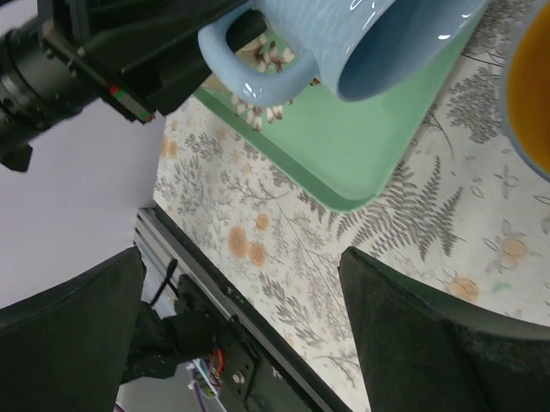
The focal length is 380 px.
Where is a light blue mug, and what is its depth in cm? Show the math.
Position in the image: (363, 64)
Edges: (201, 51), (439, 51)
Apparent span = 439 - 201 = 238 px
Real span ≈ 12.0 cm
Depth = focal length × real span / apparent span = 380 × 12.0 / 238 = 19.2 cm
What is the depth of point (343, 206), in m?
0.32
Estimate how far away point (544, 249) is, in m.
0.22
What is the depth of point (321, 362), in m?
0.36
